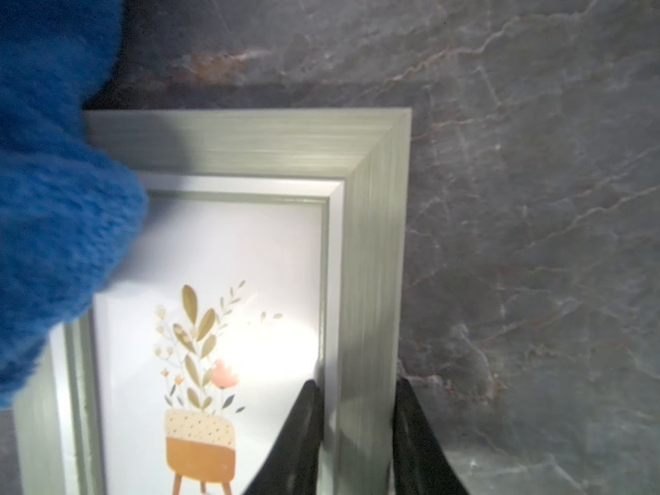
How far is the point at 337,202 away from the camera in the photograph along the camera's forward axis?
84 millimetres

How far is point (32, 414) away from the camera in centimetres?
11.6

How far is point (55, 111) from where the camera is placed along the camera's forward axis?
0.267 feet

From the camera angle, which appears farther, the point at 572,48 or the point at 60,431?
the point at 60,431

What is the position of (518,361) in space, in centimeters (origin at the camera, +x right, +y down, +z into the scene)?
(6.3, 3.5, 8.8)

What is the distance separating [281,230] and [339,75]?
5.1 cm

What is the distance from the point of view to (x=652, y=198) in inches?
2.90

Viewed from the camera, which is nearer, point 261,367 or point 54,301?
point 54,301

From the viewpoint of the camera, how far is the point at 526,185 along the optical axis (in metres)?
0.081

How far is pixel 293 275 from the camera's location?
0.313 ft

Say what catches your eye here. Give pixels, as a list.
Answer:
- glass (211, 262)

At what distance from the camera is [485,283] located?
87 millimetres

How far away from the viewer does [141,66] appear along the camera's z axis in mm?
107

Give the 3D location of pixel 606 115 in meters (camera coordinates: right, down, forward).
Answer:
(0.080, -0.035, 0.074)

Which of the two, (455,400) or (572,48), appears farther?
(455,400)

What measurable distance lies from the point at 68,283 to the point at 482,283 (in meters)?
0.114

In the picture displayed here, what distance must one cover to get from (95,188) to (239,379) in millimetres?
71

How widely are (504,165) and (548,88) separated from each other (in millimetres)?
23
